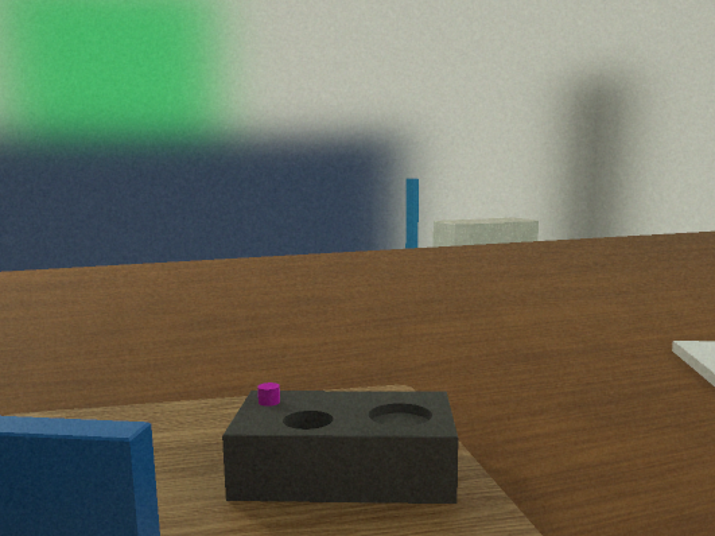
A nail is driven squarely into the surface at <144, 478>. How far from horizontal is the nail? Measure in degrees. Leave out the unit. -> 0
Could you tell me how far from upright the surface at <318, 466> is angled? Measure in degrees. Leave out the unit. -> 0
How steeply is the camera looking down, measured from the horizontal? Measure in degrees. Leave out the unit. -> 8
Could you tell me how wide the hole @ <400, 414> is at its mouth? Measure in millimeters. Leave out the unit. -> 31
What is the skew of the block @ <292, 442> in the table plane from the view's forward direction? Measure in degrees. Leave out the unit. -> 87
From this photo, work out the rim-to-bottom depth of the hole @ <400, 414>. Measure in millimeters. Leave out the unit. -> 5
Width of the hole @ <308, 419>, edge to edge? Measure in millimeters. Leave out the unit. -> 24
